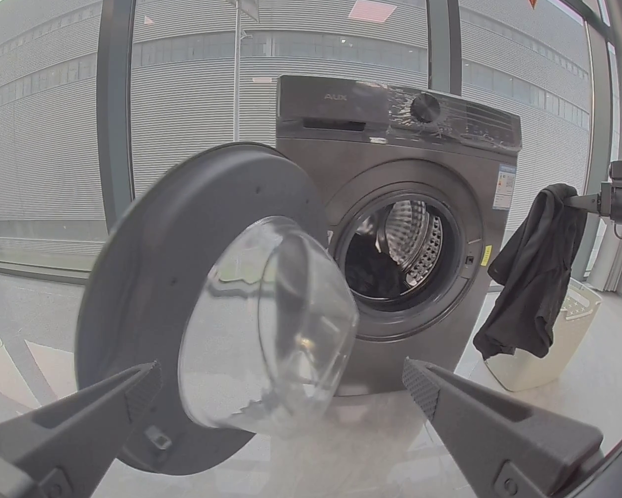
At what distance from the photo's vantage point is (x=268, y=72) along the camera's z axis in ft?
3.175

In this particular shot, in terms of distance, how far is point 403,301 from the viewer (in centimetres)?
68.6

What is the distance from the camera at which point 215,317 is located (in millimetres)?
228

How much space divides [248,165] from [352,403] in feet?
2.505

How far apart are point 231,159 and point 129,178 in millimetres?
1147

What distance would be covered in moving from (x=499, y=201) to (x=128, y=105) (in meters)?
1.463

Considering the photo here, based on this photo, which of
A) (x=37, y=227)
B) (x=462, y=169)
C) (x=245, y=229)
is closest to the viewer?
(x=245, y=229)

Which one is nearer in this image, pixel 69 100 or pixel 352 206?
pixel 352 206

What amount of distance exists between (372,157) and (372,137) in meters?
0.040

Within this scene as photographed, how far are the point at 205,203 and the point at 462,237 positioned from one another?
607 millimetres

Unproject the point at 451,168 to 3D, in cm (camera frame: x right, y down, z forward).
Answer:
(31.3, -17.1, 51.9)

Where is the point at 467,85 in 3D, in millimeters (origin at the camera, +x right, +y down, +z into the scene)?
(786, -773, 1018)

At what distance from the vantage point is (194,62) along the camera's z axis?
90.3 cm

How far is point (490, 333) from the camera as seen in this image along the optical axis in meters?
0.458

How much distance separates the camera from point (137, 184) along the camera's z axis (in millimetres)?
1067

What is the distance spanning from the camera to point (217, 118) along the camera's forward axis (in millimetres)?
1018

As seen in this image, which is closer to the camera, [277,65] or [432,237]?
[432,237]

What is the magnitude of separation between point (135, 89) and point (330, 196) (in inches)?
44.33

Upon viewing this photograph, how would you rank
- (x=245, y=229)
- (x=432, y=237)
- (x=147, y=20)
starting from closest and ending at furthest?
1. (x=245, y=229)
2. (x=432, y=237)
3. (x=147, y=20)

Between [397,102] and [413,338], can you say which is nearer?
[397,102]

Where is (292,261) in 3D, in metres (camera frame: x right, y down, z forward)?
(-0.023, 0.016, 0.316)

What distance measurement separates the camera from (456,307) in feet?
2.165

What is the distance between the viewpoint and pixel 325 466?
0.531m
